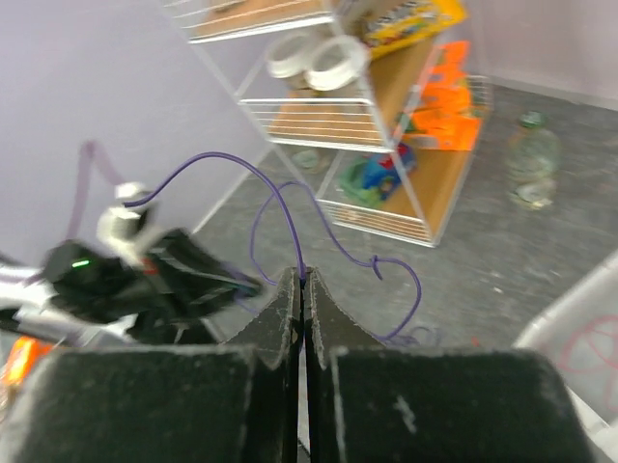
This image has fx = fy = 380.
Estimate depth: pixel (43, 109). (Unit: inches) 26.2 in.
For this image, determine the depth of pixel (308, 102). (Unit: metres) 0.514 m.
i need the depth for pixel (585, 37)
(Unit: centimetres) 56.8 cm.
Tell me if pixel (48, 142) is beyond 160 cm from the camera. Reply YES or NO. NO.
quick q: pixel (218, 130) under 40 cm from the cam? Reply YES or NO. NO.
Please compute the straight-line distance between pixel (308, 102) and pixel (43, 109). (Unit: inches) 19.6 in.
